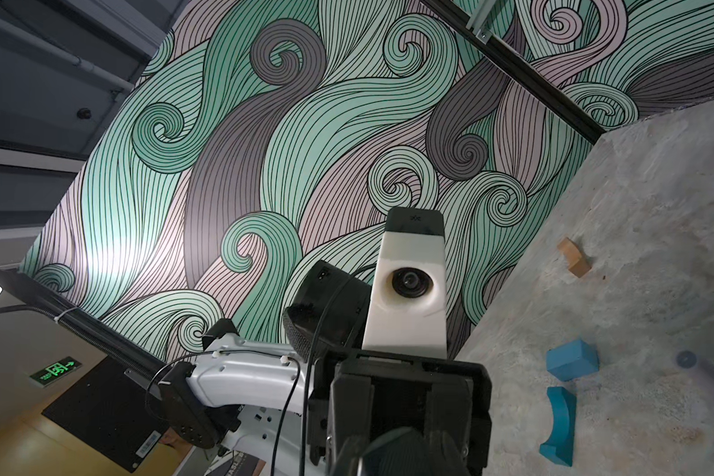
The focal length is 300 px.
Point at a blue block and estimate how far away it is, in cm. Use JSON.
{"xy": [572, 360], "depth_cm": 36.8}
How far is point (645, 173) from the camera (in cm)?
44.2
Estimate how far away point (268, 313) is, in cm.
71.5
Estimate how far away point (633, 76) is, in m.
0.566
